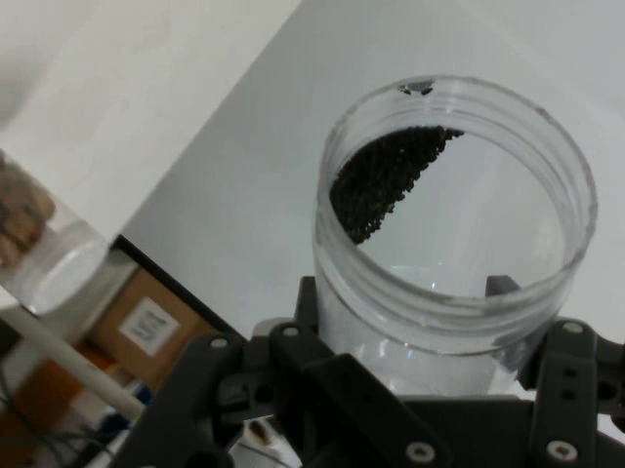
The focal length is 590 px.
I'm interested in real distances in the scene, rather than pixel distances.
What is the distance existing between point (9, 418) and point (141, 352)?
0.933ft

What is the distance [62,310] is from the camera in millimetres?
1215

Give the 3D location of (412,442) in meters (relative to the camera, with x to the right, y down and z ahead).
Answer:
(0.016, 0.033, 0.094)

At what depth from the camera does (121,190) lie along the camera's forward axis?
69.8cm

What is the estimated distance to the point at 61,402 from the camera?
118.7cm

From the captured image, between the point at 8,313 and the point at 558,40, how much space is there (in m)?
1.096

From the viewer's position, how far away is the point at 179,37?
556 millimetres

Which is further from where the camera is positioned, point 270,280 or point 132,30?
point 270,280

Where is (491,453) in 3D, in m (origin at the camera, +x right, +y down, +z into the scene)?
(0.030, 0.038, 0.101)

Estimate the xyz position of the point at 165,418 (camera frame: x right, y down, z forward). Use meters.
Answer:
(-0.027, 0.035, 0.111)

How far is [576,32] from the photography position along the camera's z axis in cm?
88.7

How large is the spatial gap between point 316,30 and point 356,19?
6.5cm

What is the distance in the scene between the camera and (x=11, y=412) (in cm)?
119.0

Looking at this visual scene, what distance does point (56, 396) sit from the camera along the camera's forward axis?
3.897 feet

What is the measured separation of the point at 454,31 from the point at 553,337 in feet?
2.861

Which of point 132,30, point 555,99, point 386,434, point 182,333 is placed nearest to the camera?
point 386,434

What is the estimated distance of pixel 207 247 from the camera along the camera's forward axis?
1.070 meters

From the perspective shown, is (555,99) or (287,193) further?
(287,193)

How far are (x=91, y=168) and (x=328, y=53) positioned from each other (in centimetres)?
49.5

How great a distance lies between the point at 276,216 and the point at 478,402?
36.66 inches

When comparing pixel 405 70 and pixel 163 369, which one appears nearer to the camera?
pixel 405 70

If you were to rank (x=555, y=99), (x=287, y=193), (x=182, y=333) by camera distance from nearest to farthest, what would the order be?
1. (x=555, y=99)
2. (x=287, y=193)
3. (x=182, y=333)

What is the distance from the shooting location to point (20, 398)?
1196mm
